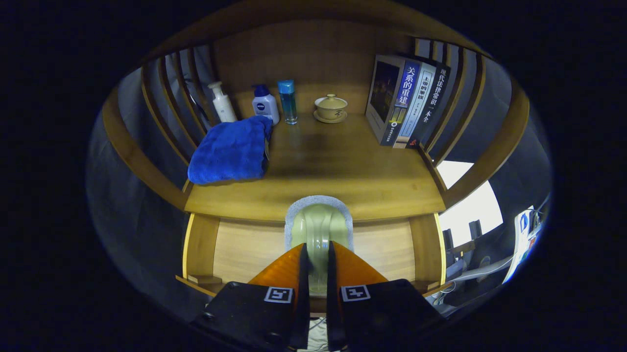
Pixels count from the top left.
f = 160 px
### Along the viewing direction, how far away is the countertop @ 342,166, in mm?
Approximately 301 mm.

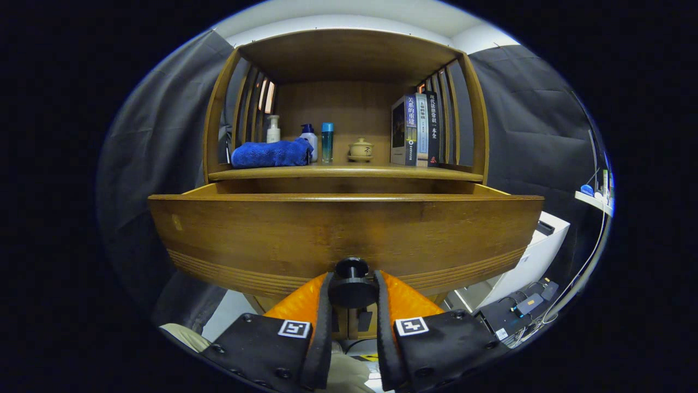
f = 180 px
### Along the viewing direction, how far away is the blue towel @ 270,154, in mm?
Approximately 334 mm.

